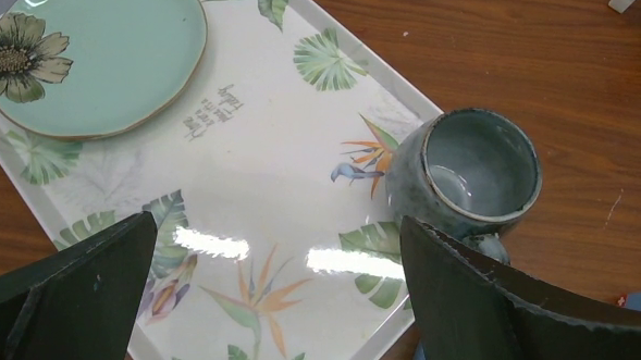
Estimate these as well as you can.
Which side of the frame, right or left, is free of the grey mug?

left

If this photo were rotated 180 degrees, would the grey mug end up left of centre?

yes

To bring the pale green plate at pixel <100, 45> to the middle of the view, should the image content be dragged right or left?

right

